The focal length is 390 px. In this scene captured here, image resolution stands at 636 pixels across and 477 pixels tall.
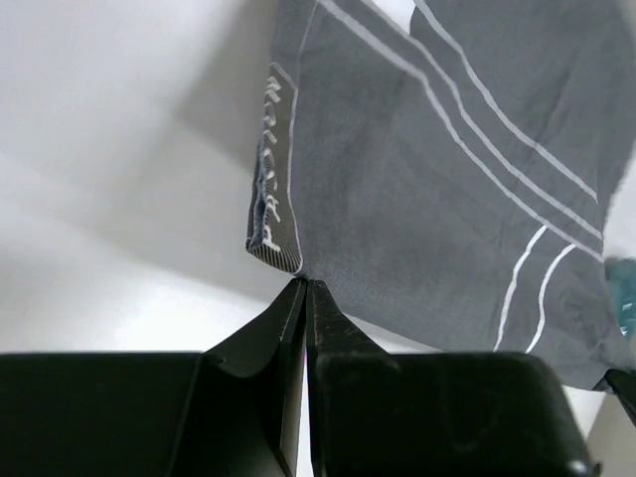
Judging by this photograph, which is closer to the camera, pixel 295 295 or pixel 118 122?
pixel 295 295

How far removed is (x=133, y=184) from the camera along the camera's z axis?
0.195 metres

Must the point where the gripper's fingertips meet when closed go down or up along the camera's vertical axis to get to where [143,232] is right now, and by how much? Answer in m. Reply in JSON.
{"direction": "up", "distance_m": 0.023}

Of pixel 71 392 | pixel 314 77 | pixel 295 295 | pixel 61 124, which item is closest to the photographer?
pixel 71 392

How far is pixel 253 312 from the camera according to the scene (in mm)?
253

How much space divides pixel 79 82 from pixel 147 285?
0.340 feet

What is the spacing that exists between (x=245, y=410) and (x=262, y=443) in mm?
15

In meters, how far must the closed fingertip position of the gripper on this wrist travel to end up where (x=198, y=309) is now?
0.108

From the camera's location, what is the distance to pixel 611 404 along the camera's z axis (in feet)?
2.462

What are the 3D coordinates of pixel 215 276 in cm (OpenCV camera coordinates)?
(-6.3, 1.9, 23.1)

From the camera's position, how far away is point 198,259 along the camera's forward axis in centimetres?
22.3

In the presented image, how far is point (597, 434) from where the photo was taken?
29.58 inches

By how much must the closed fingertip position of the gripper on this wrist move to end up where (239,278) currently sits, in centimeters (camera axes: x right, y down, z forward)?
(-4.4, 0.5, 9.1)

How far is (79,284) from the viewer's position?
193 mm

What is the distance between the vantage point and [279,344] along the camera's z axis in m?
0.084

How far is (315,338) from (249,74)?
174 mm

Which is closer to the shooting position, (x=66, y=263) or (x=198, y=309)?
(x=66, y=263)

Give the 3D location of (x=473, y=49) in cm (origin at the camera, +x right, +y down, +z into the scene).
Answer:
(11.7, -15.0, 29.6)

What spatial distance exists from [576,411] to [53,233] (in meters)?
0.783

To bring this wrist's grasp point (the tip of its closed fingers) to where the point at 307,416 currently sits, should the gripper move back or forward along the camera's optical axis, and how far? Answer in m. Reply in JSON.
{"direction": "back", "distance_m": 0.097}

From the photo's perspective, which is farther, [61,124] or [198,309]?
[198,309]

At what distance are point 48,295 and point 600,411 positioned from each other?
94.2 centimetres

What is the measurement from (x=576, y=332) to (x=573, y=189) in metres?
0.147

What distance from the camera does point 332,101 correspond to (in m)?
0.236

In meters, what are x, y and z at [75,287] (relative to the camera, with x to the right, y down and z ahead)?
(-0.123, 0.022, 0.192)

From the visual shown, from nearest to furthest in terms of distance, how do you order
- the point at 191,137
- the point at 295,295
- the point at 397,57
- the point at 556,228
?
the point at 295,295 < the point at 191,137 < the point at 397,57 < the point at 556,228

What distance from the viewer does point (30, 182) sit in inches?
6.77
